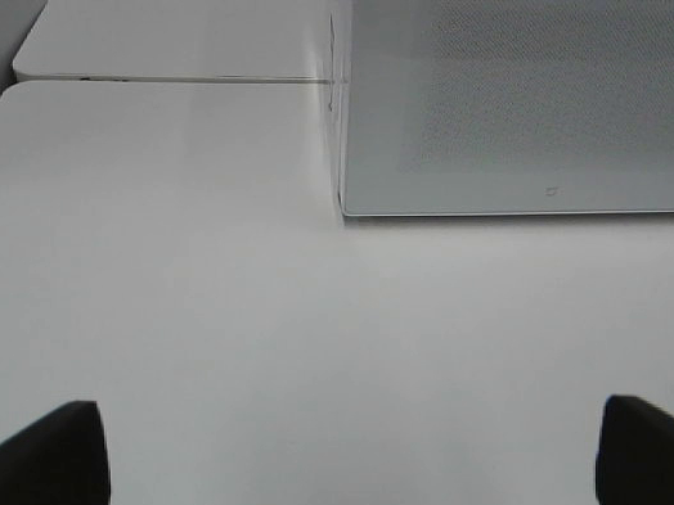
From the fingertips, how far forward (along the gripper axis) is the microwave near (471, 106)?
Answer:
The microwave near (471, 106): 345mm.
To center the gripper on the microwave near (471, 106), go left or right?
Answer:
Right, that's it.
